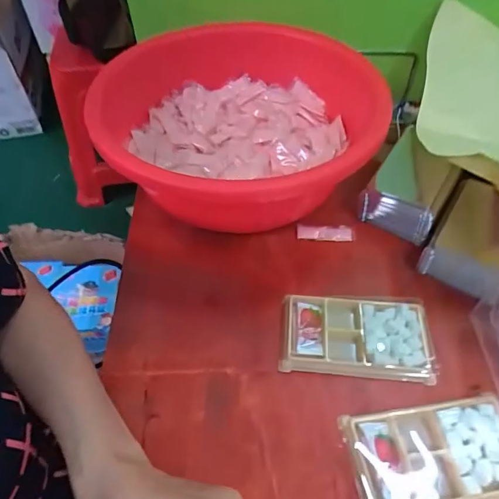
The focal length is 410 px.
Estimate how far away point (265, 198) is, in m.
0.413
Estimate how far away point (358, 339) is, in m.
0.381
